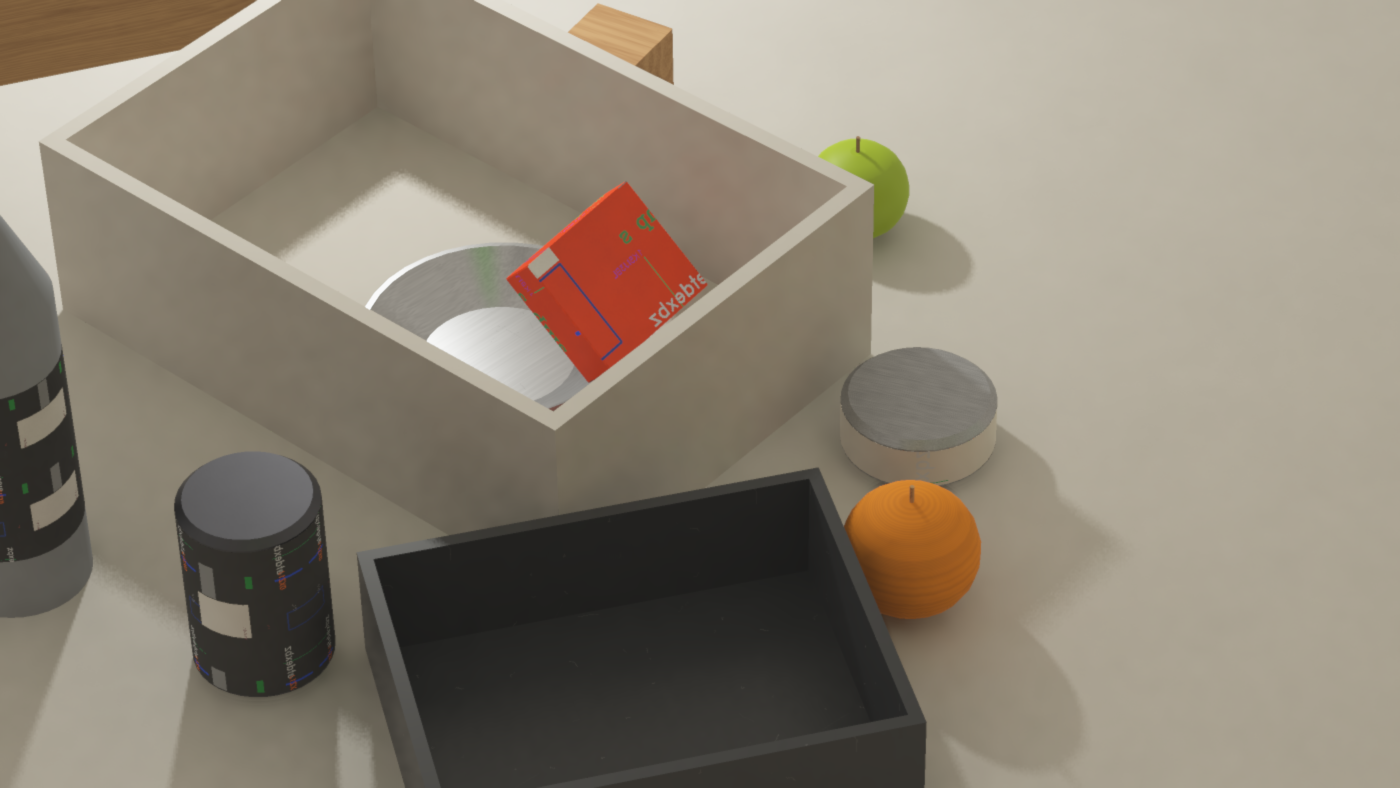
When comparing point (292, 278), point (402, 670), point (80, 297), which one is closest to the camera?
point (402, 670)

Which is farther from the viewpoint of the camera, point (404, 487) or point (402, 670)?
point (404, 487)

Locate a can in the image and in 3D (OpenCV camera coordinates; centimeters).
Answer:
[255, 573], at (-22.1, 8.9, 209.7)

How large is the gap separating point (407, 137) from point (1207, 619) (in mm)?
604

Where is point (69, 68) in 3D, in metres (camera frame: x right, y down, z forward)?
(-0.569, -0.294, 3.802)

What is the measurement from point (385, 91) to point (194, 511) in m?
0.485

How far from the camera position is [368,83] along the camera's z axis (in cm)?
251.6

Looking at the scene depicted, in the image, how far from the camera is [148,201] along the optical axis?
2277mm

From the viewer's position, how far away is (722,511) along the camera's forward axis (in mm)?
2178

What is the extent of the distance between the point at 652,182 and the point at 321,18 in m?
0.225

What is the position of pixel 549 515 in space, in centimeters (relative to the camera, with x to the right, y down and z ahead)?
(-7.8, 6.3, 217.5)

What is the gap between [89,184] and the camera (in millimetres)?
2307

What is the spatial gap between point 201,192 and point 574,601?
0.398 meters

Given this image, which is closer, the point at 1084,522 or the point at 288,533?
the point at 288,533

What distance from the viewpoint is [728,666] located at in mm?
2168

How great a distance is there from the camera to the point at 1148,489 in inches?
89.38

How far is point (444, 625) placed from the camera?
2179 millimetres

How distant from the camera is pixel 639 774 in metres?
2.020
